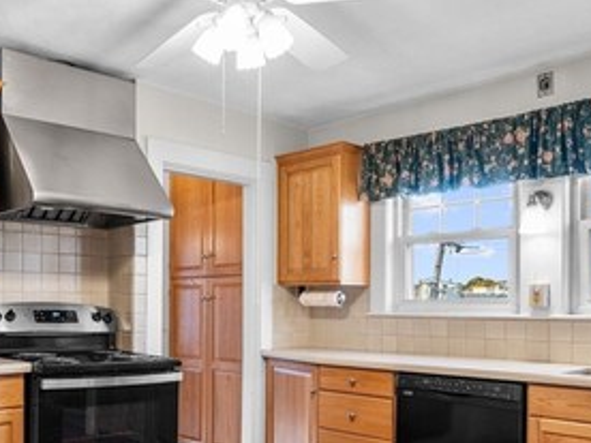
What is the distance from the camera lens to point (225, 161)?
398 cm

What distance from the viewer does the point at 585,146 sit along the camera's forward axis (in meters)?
3.38

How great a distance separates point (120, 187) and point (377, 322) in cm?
185

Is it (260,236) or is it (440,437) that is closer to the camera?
(440,437)

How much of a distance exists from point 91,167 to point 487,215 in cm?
217

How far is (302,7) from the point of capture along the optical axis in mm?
2758

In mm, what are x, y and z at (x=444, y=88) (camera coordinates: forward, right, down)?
(3879, 768, -697)

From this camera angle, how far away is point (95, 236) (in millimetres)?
3438

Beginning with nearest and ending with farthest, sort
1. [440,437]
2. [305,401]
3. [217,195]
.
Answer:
[440,437]
[305,401]
[217,195]

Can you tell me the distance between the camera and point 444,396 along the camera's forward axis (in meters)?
3.09

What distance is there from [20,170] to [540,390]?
7.74 feet

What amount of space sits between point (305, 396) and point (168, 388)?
99 centimetres

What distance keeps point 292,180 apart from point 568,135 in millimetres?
1510

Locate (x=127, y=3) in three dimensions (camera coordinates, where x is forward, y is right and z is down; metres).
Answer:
(2.64, -0.68, -0.86)

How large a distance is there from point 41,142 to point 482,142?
7.36 ft

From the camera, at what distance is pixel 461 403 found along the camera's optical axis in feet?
9.94

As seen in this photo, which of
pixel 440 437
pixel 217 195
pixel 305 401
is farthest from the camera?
pixel 217 195

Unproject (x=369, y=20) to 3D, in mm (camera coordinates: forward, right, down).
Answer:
(2945, 279, -819)

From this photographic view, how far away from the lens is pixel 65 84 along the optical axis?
10.3 ft

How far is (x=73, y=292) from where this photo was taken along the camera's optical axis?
130 inches

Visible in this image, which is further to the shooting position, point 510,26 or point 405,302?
point 405,302

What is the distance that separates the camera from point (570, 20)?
309 cm

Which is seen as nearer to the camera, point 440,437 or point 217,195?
point 440,437
